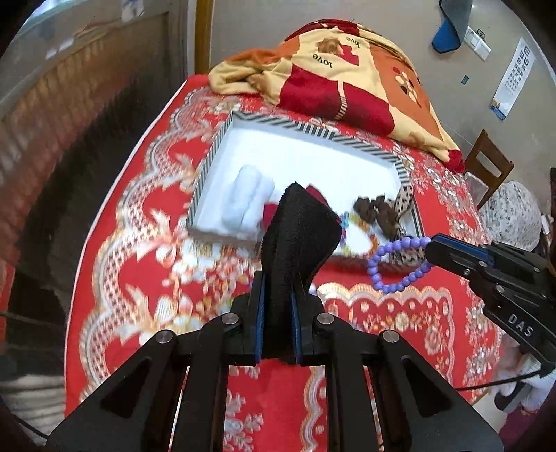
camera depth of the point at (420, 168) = 0.43 m
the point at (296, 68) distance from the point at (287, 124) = 0.19 m
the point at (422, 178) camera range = 0.41 m
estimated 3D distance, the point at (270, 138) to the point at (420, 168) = 0.37 m
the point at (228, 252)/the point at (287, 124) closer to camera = The point at (228, 252)
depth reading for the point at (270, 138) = 0.35 m
